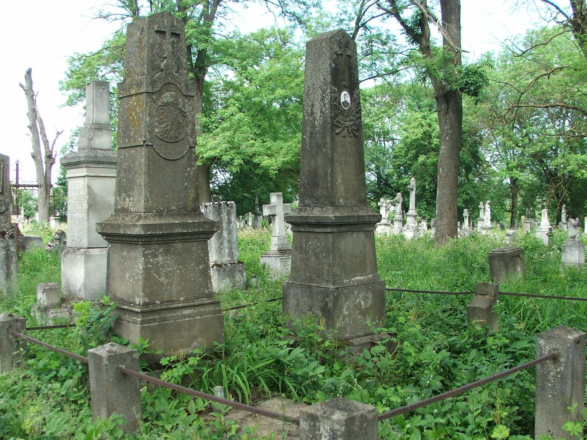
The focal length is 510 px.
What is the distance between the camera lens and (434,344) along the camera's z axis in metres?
5.00

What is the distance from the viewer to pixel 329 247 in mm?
5385

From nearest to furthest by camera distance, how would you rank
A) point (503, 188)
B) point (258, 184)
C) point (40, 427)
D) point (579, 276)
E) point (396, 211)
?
point (40, 427)
point (579, 276)
point (396, 211)
point (258, 184)
point (503, 188)

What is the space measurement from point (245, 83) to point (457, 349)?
22401 mm

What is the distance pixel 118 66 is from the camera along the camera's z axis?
25184mm

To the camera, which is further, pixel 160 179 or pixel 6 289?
pixel 6 289

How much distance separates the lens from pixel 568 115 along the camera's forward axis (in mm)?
28059

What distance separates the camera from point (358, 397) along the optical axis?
3.92 meters

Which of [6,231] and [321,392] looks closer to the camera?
[321,392]

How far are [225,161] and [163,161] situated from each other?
20.2 meters

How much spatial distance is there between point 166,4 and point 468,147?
68.1 feet

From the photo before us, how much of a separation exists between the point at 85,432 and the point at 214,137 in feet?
69.3

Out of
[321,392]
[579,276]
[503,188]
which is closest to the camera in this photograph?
[321,392]

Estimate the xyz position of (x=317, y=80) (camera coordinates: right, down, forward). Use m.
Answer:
(0.26, -1.56, 5.69)

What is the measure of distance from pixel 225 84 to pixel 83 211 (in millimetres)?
19525

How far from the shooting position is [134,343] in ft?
14.2

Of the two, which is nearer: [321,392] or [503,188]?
[321,392]

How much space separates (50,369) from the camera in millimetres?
4216

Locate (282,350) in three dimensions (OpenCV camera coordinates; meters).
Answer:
(-0.10, 1.19, 4.58)

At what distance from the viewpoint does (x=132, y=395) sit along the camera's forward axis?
3377 millimetres

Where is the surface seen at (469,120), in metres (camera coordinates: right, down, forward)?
(9.71, -5.46, 28.05)

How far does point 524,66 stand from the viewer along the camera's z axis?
20.4 m

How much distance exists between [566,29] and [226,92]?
19.4 meters
